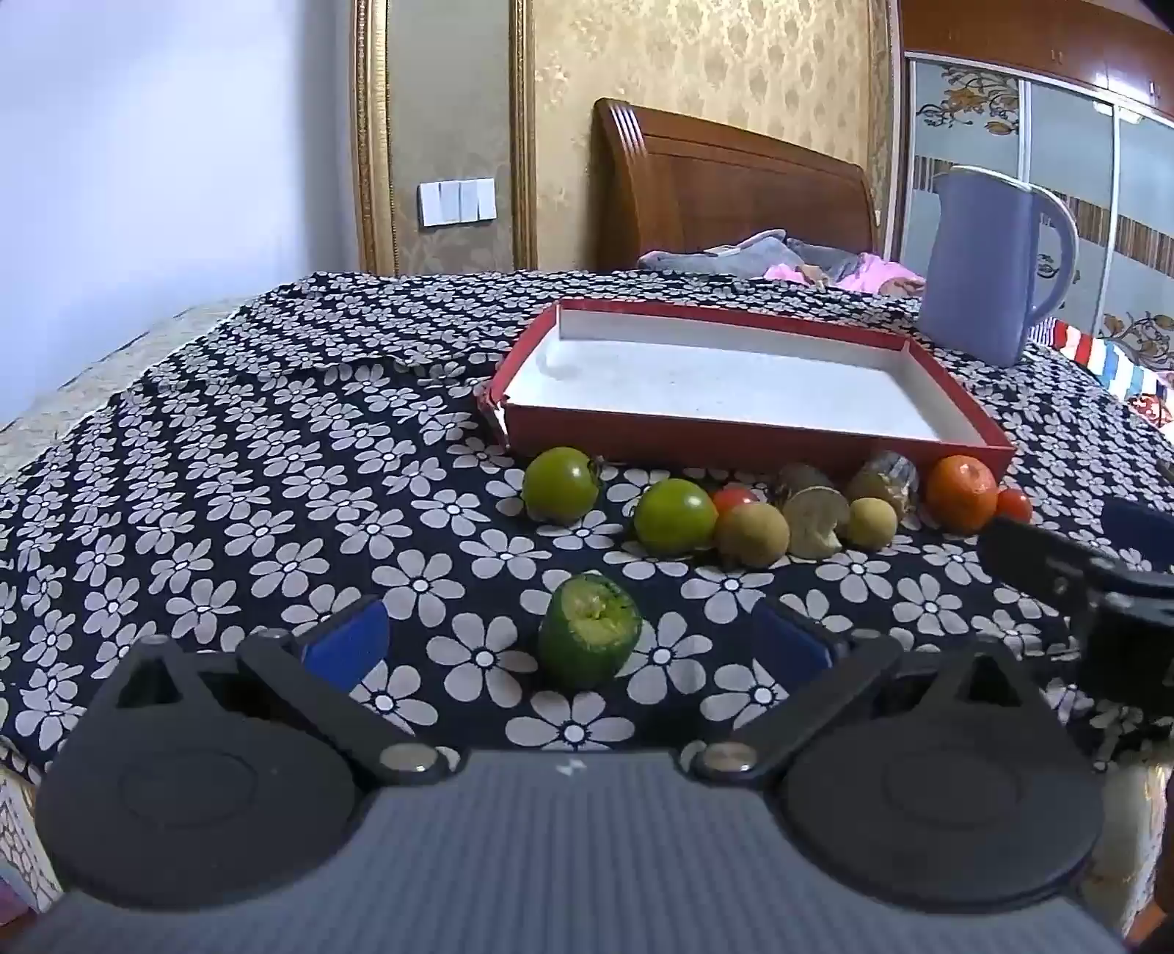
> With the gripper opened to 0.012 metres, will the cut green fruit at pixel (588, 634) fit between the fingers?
nope
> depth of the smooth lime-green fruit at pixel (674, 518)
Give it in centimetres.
22.0 centimetres
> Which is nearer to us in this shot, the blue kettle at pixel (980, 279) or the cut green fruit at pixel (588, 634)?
the cut green fruit
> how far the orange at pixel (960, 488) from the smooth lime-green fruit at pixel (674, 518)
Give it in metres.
0.164 metres
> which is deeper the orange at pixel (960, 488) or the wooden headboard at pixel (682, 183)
the wooden headboard
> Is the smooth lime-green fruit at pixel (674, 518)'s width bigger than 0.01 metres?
yep
